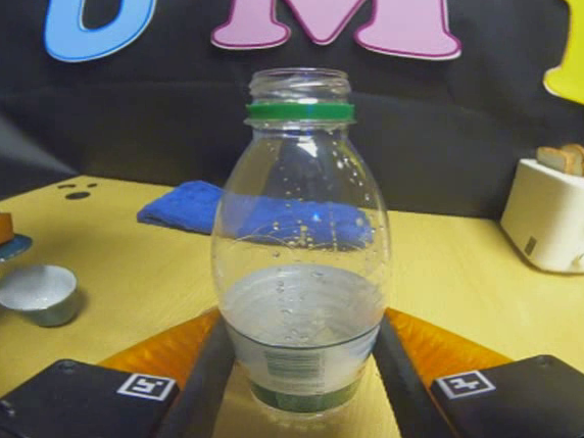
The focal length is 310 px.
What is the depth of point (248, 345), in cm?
10.7
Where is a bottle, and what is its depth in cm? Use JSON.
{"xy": [302, 239], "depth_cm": 9.4}
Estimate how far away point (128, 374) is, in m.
0.071
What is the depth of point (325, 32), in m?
0.379
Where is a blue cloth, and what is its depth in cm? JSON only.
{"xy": [184, 210], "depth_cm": 43.7}
